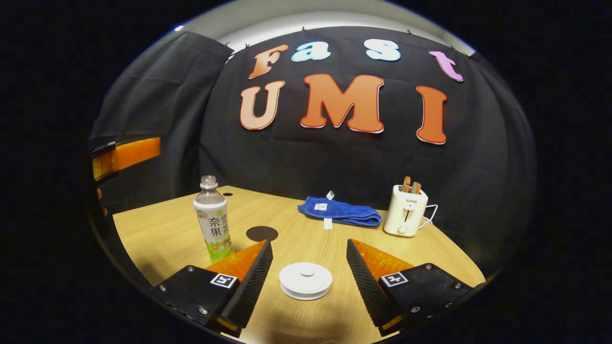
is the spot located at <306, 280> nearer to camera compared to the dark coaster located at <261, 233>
yes
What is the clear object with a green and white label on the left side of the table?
A plastic drink bottle.
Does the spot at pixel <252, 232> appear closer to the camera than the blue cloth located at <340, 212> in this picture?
yes
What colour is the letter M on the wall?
The letter M is orange.
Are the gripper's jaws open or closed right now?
They're open.
